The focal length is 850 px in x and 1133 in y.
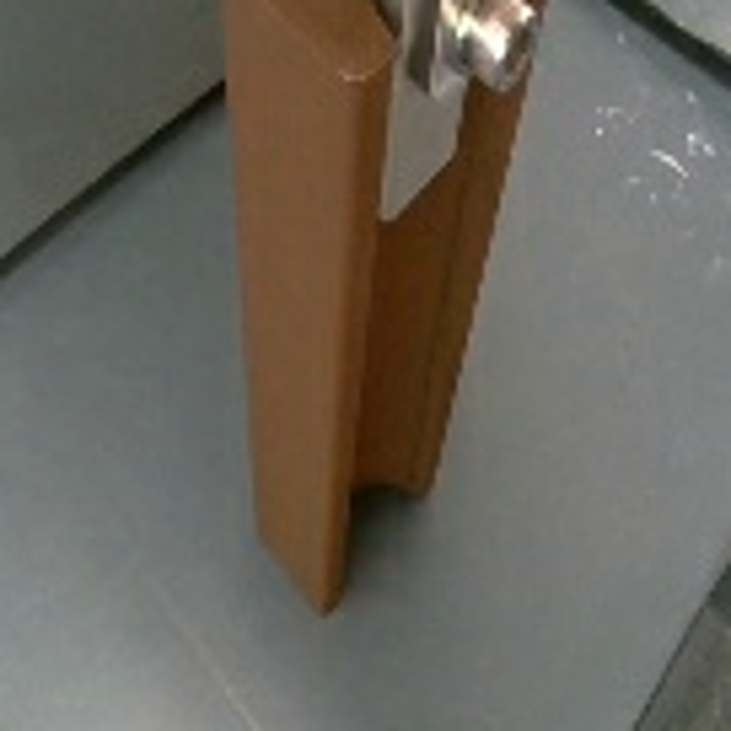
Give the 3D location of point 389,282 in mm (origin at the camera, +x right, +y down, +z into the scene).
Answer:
(5, -15, 195)

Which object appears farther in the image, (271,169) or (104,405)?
(104,405)

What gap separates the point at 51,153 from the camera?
27.2 centimetres

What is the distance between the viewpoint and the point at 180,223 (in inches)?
11.26

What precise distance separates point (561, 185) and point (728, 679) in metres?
0.14

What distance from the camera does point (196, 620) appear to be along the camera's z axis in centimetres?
23.0

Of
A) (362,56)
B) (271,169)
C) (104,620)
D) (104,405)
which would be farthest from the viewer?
(104,405)

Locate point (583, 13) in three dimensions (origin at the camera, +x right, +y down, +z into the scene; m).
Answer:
(0.088, -0.108, 0.343)

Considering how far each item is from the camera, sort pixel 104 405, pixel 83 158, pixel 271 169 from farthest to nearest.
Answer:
1. pixel 83 158
2. pixel 104 405
3. pixel 271 169

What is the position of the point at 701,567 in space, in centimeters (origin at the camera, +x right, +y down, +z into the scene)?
(9.3, 4.2, 24.6)

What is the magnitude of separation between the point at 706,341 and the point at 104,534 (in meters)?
0.19

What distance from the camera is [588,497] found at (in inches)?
9.95

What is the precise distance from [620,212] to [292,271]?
185 millimetres

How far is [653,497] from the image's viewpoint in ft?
0.83

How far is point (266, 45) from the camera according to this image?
123 millimetres

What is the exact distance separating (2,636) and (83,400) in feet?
0.19

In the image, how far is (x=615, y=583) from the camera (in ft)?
0.80

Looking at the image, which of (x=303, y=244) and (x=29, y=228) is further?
(x=29, y=228)

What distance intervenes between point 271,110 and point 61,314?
0.534 feet

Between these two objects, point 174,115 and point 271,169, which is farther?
point 174,115

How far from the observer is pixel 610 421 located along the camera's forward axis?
0.26 meters

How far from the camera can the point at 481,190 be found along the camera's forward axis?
173mm

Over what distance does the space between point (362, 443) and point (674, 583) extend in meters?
0.09
